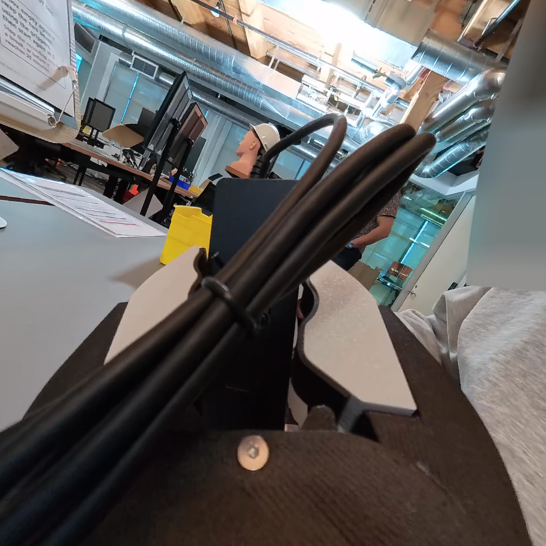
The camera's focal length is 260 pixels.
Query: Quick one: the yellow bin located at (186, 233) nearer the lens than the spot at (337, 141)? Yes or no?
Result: no
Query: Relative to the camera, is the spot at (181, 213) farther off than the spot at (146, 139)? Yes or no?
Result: no
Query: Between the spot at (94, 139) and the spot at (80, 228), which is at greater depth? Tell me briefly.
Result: The spot at (94, 139).
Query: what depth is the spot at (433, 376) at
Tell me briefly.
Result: About 7.2 cm from the camera.
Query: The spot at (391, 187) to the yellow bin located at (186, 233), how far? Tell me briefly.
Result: Somewhere around 40.5 cm.
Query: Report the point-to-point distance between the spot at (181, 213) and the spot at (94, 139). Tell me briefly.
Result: ~355.1 cm
